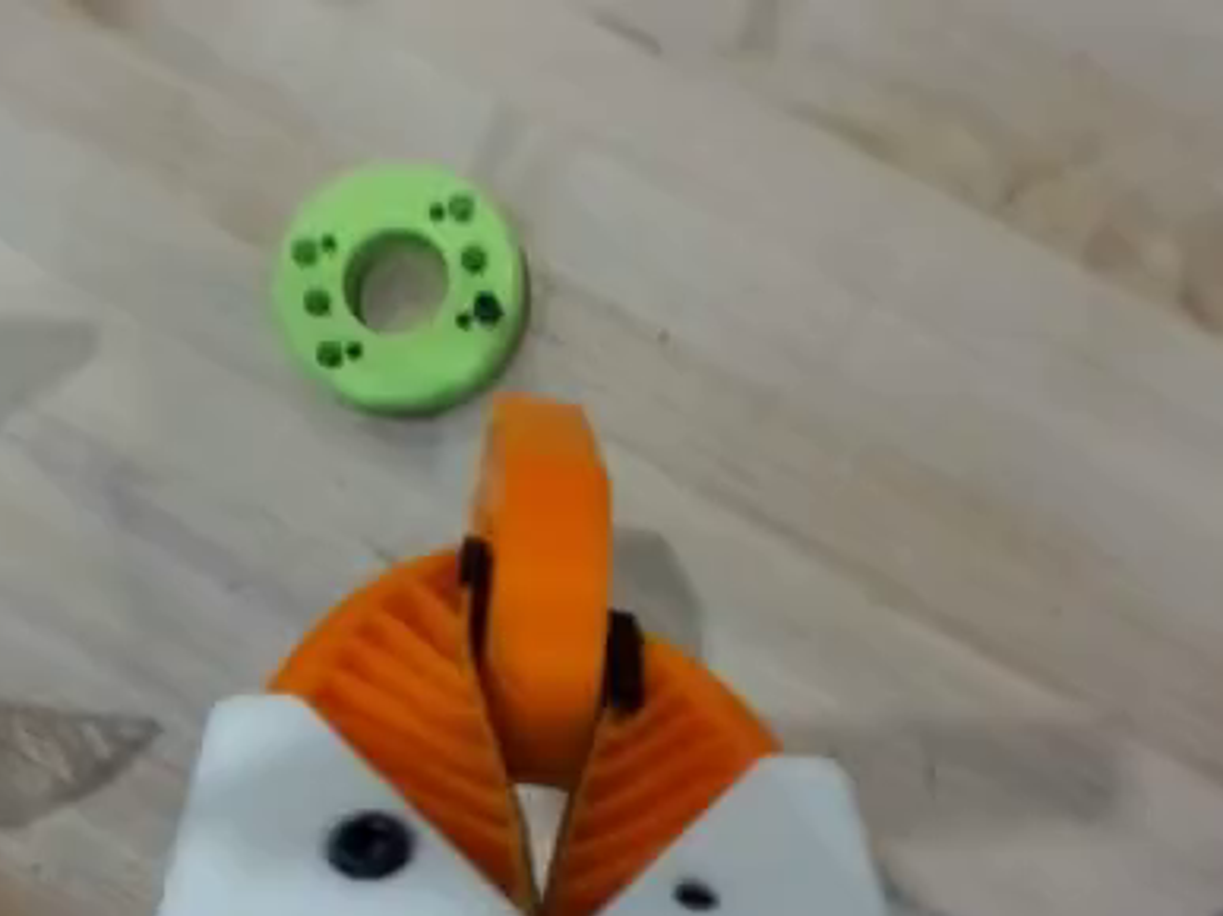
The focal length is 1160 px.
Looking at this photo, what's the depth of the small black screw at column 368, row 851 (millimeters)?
142 millimeters.
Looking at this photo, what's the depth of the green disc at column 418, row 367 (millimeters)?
401 millimeters.
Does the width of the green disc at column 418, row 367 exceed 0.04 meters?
Yes.
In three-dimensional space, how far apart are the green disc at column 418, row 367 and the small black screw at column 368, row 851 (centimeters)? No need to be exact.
28 centimeters.
